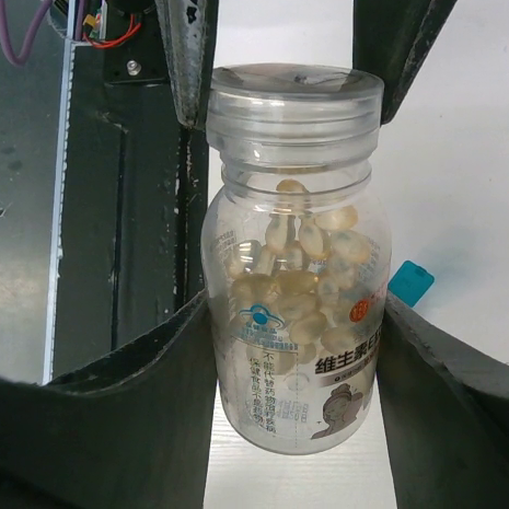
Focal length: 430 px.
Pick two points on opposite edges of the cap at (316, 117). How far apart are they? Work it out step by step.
Real span ≈ 3.7 cm
Edges: (209, 111), (379, 122)
Apparent span = √((379 - 209)² + (122 - 111)²) = 170 px
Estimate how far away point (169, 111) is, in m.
0.429
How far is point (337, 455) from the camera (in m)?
0.375
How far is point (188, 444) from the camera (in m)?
0.099
